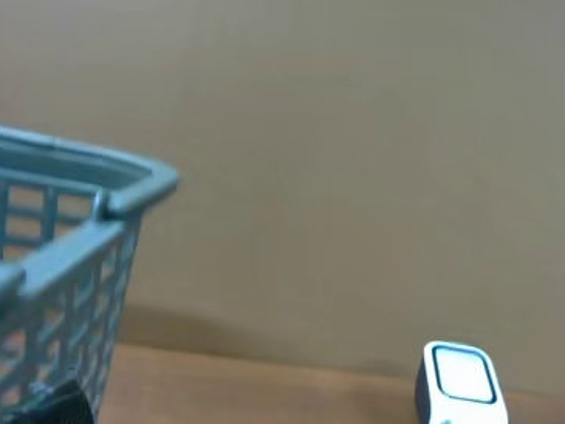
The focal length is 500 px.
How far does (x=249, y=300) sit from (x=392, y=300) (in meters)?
0.190

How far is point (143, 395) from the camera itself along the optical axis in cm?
57.7

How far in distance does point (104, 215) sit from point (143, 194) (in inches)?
1.30

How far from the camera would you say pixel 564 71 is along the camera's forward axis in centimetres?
59.7

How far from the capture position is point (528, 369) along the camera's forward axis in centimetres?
69.0

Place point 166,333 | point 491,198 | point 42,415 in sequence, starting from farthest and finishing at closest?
point 166,333 → point 491,198 → point 42,415

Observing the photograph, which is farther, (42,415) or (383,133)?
(383,133)

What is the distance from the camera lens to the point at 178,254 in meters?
0.654

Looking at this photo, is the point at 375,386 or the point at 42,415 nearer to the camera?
the point at 42,415

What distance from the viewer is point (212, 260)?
655 millimetres

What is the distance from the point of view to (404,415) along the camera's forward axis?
1.966 ft

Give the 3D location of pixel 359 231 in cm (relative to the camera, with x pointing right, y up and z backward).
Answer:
(10.1, -2.5, -64.4)

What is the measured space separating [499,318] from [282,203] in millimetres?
345

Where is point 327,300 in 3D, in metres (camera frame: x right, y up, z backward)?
(0.061, -0.119, -0.667)

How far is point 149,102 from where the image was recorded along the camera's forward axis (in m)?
0.609

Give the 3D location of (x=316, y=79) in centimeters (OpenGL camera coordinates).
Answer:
(4.2, 15.6, -60.0)

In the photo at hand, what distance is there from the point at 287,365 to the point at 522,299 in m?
0.341

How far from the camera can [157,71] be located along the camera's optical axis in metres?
0.601

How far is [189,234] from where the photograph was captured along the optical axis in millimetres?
648

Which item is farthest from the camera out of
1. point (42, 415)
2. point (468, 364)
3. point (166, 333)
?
point (166, 333)

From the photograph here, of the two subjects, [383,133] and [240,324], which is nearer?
[383,133]

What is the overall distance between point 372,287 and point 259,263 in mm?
153

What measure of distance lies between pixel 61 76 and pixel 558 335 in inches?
28.60
